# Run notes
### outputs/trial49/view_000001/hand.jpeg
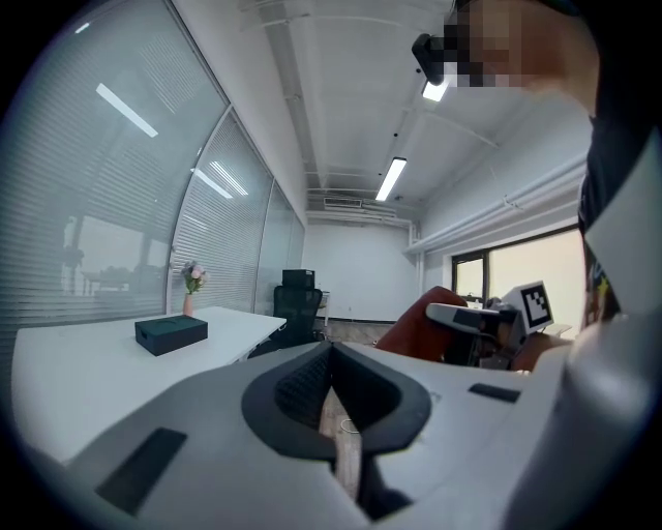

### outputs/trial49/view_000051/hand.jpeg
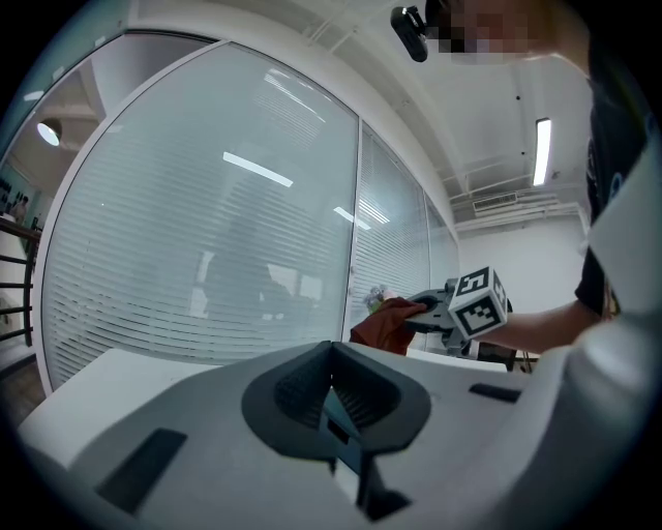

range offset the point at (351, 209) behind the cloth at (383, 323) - 0.5 m.
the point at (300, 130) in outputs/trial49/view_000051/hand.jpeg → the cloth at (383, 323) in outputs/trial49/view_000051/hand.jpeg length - 0.9 m.
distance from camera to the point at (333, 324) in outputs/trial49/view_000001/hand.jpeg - 3.9 m.
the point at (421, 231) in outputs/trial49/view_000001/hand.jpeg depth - 3.8 m.
